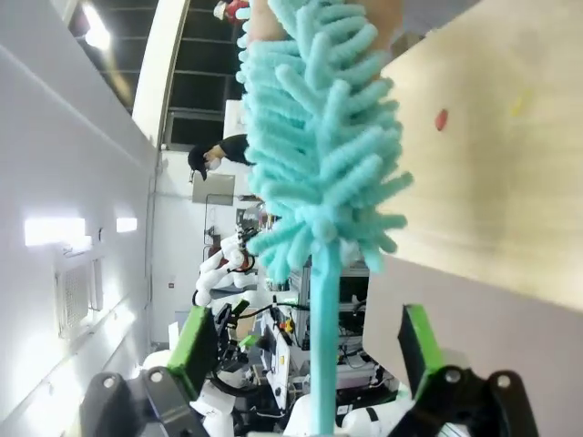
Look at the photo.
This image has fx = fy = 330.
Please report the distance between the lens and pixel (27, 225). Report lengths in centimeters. 178.3 centimeters.
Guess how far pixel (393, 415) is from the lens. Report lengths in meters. 0.828 meters.
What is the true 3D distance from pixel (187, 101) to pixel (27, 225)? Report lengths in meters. 4.208 meters.
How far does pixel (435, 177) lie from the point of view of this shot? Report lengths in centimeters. 24.1 centimeters.
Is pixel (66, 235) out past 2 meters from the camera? Yep.
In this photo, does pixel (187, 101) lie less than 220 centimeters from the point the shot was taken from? Nope.
